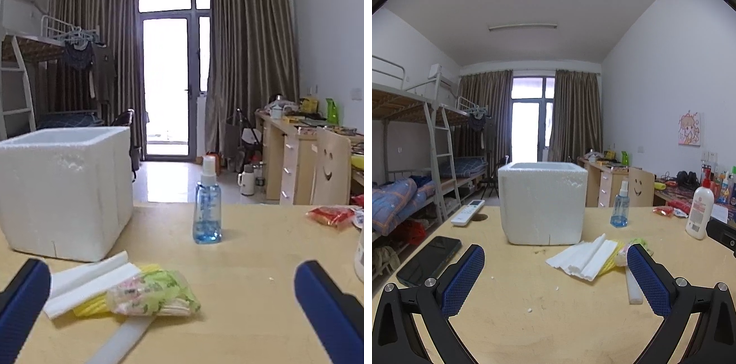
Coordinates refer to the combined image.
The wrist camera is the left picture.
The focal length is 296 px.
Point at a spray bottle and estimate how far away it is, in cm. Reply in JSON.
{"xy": [208, 205], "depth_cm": 42.1}
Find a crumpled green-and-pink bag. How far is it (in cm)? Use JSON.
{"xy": [155, 295], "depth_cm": 25.9}
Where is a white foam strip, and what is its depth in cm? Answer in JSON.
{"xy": [116, 350], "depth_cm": 22.8}
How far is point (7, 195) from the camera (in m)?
0.364
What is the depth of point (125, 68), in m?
3.627
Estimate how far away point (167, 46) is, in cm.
367.4
